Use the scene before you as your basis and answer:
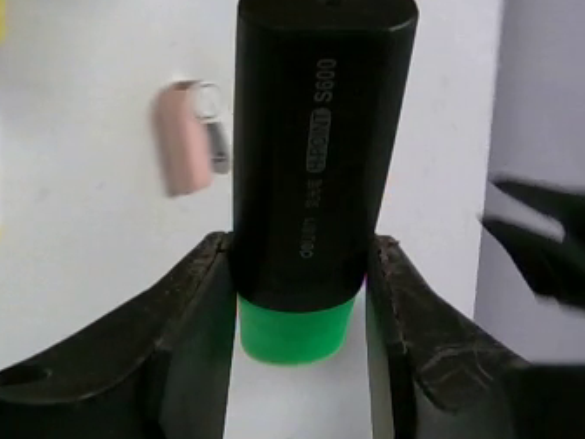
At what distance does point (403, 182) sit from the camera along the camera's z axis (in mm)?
686

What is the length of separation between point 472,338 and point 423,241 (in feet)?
2.172

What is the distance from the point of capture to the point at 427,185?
731 millimetres

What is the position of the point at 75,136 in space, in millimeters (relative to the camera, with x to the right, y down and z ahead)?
(-115, -44, 366)

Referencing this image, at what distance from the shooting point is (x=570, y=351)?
0.851 m

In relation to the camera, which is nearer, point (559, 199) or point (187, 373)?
point (187, 373)

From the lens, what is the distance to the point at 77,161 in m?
0.368

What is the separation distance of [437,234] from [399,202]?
108 millimetres

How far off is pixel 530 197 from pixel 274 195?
34.0cm

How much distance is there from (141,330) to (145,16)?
341 millimetres

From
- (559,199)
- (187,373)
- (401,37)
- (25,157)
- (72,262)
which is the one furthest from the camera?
(559,199)

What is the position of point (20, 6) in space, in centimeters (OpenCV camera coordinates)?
(-13.3, -10.4, 33.3)

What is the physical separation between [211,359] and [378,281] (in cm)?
4.3

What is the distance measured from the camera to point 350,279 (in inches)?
5.19

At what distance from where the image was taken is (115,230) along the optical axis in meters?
0.394

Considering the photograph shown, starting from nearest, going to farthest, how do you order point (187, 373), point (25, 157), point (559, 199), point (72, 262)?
point (187, 373), point (25, 157), point (72, 262), point (559, 199)

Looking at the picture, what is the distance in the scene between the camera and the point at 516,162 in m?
0.915

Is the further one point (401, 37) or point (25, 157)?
point (25, 157)

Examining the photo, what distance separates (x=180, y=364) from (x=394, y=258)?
0.174 ft

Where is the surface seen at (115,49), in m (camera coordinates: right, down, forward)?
(-0.099, -0.095, 0.382)

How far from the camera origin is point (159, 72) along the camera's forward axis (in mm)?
409

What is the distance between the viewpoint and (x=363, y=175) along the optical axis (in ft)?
0.373

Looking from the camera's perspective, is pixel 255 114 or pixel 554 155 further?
pixel 554 155
